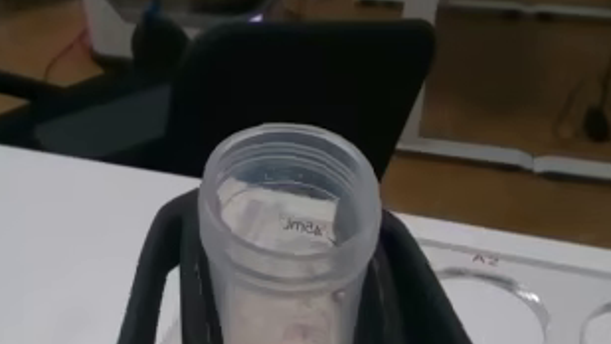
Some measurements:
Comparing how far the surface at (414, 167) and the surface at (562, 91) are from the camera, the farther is the surface at (562, 91).
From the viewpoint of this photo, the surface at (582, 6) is 2.32 m away.
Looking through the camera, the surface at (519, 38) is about 2.14 m away.
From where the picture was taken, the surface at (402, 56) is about 0.54 m away.
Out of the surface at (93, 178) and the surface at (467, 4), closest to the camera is the surface at (93, 178).
